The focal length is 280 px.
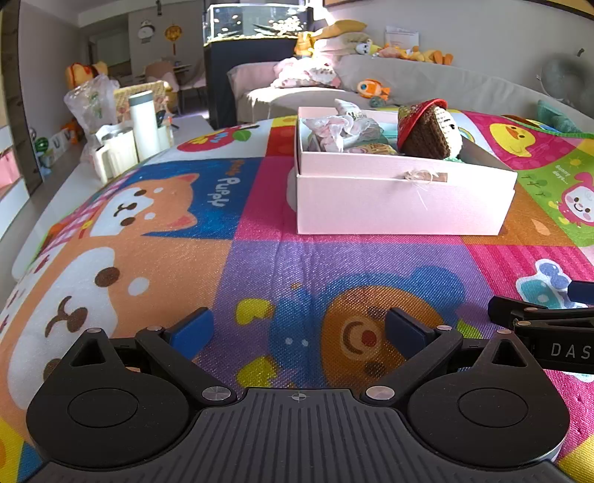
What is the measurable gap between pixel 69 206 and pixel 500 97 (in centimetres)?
152.7

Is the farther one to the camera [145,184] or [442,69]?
[442,69]

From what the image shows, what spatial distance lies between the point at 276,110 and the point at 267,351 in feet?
4.70

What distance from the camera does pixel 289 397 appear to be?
2.35 inches

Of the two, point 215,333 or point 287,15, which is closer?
point 215,333

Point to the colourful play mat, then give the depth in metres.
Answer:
[185, 260], 0.196 metres

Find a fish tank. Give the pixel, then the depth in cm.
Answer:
(256, 22), 181.6 cm

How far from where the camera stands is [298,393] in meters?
0.06

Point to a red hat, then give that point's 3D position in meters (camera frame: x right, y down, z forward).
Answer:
(409, 124), at (0.101, -0.110, 0.221)

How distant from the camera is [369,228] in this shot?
8.55 inches

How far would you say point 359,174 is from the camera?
0.19 m

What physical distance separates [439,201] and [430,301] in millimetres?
85

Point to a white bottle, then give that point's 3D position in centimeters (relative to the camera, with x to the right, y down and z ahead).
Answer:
(145, 123), at (-37.4, -30.0, 55.9)

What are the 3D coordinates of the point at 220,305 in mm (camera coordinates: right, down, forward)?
(-48, 36, 163)

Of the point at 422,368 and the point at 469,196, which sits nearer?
the point at 422,368

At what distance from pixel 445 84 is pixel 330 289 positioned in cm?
134.6

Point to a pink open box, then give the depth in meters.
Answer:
(401, 201), 0.202 meters

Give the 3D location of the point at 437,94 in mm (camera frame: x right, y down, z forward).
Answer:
(676, -734, 1082)

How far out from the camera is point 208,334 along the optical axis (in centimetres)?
13.3

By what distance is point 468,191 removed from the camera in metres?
0.19

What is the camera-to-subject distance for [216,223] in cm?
23.5

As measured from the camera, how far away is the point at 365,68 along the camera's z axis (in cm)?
145.4
